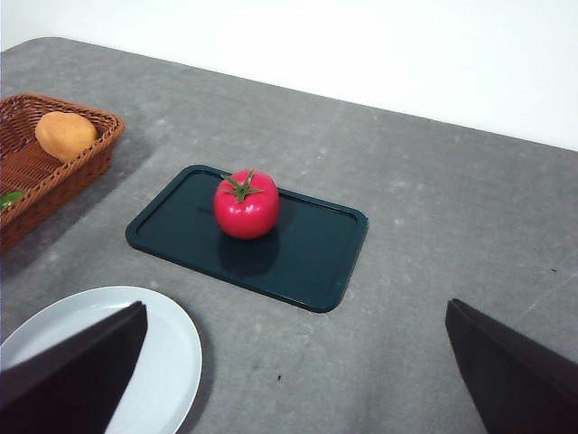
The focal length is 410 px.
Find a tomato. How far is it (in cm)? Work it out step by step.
Pixel: (246, 203)
Edges: (241, 237), (251, 170)
Apparent size = sqrt((251 - 241)^2 + (237 - 170)^2) = 68 px
Real size: about 7.9 cm
Depth = focal length * real size / apparent size = 410 * 7.9 / 68 = 47.6 cm
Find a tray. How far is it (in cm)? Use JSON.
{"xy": [307, 258], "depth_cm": 47.8}
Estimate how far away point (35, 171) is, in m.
0.561
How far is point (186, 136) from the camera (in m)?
0.651
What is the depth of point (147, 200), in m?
0.541
